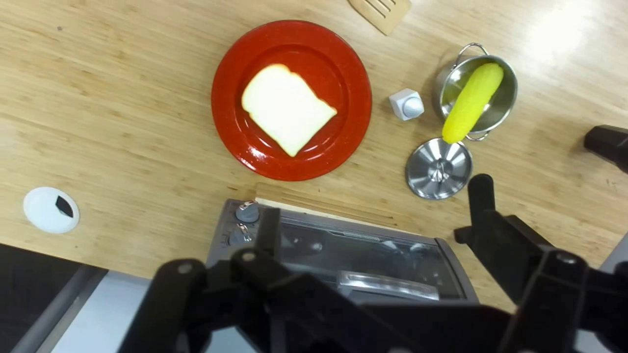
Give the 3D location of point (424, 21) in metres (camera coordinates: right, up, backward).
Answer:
(0.170, 0.240, -0.552)

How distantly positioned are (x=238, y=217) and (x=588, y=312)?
0.46 meters

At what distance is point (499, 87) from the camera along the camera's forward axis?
1.879ft

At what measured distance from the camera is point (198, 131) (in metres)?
0.60

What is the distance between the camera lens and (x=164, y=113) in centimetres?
58.7

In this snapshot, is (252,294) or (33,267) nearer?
(252,294)

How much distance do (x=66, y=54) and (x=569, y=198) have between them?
90.4cm

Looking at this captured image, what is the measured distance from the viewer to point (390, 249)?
0.57 m

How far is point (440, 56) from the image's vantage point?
573 mm

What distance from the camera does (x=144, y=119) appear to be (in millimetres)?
590

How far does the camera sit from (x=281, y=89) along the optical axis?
0.56 metres

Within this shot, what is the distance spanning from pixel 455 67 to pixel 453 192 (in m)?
0.23

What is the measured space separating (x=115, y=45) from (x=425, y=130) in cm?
51.2

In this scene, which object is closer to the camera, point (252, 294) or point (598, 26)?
point (252, 294)

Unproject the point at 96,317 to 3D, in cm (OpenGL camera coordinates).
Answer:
(-40.7, -26.3, -67.6)

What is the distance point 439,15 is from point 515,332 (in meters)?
0.57

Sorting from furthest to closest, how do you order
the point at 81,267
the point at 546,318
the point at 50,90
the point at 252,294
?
the point at 81,267 > the point at 50,90 > the point at 252,294 > the point at 546,318

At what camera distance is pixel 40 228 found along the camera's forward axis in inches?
25.90

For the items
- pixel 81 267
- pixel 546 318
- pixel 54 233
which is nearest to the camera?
pixel 546 318

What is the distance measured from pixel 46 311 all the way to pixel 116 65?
462 mm

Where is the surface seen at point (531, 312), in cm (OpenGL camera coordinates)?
(5.1, -3.1, -8.4)

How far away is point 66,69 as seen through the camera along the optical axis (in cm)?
55.4
